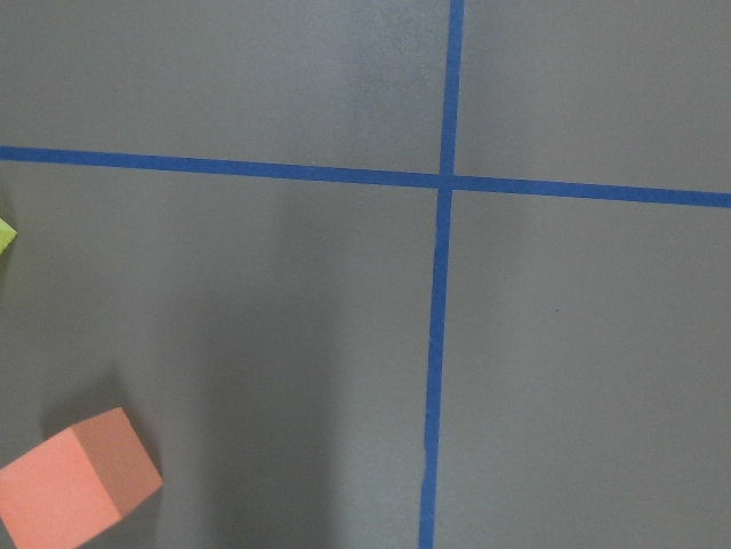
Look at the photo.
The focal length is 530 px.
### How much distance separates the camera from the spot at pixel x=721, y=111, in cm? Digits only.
37.2

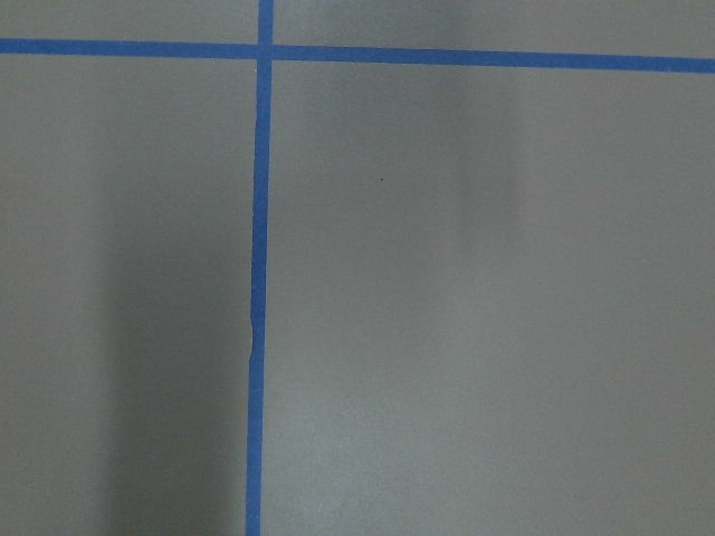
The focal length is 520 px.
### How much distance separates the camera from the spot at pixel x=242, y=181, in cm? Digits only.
34.8

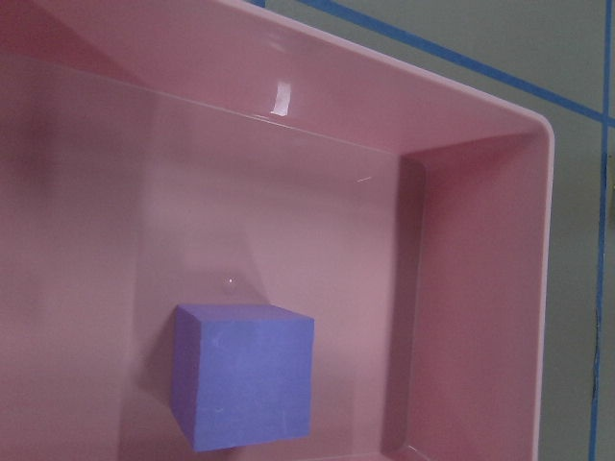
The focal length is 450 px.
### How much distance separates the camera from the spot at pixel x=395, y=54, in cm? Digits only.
35.0

